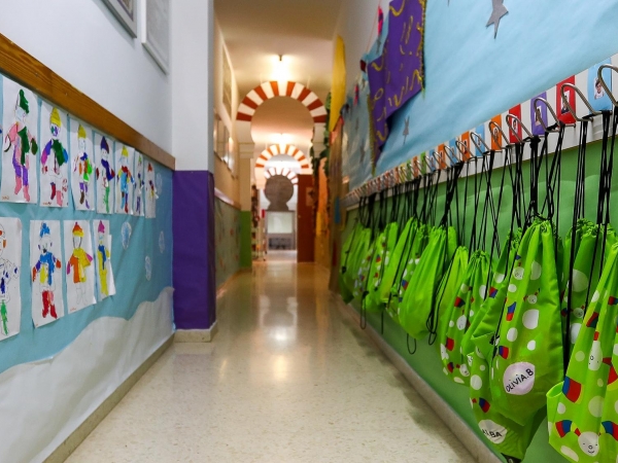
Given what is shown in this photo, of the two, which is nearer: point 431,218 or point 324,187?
point 431,218

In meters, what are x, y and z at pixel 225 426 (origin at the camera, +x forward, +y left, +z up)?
(1.99, 0.33, -0.76)

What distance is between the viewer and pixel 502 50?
60.9 inches

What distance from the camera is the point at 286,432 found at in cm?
193

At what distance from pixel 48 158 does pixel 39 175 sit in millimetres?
89

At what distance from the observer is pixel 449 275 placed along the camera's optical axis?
1705 mm

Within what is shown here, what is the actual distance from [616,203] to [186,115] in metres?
3.01

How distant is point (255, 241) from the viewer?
501 inches

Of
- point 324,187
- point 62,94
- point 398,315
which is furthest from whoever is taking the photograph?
point 324,187

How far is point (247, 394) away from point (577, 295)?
66.8 inches

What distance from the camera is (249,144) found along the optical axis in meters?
9.47

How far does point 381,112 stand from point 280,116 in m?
8.31

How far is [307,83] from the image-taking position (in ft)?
28.9

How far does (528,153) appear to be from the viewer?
53.8 inches

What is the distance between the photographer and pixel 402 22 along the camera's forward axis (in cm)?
268

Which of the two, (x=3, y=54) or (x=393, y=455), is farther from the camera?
(x=393, y=455)

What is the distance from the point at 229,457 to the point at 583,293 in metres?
1.25

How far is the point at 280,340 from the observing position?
3535mm

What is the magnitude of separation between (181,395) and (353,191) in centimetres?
236

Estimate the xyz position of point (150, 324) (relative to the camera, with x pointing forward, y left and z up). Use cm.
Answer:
(292, 90, -53)

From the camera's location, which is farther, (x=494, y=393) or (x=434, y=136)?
(x=434, y=136)

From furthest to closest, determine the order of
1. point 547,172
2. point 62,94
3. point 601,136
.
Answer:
point 62,94
point 547,172
point 601,136

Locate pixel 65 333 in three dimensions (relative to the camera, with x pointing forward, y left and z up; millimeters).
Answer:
(1758, 831, -350)
